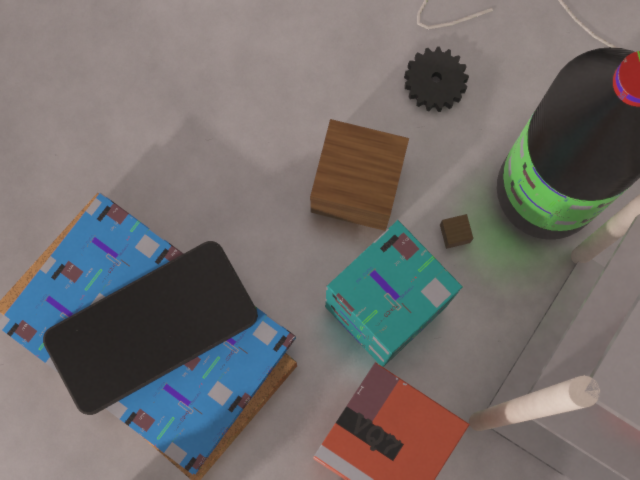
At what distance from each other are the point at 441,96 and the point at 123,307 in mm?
319

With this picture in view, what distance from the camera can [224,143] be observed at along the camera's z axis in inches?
42.09

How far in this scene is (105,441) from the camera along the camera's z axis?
1.025 meters

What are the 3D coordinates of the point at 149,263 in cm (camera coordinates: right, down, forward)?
(-13.2, 1.8, 98.5)

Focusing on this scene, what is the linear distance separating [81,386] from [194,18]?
0.335m

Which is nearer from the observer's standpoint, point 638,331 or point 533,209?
point 638,331

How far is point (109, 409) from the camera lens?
965 mm

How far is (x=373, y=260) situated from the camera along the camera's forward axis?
0.926 meters

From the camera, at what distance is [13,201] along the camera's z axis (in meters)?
1.059

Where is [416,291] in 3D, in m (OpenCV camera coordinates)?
(0.070, 0.037, 0.922)

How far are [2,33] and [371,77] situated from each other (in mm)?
318

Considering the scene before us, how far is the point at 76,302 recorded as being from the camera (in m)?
0.979

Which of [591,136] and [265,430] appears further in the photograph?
[265,430]

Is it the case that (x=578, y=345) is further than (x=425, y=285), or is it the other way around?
(x=425, y=285)

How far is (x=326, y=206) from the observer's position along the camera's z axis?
1.018 meters

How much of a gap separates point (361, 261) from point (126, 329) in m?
0.190

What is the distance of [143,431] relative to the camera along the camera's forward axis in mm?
962

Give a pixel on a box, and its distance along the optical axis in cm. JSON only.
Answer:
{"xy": [390, 433], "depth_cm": 80.7}
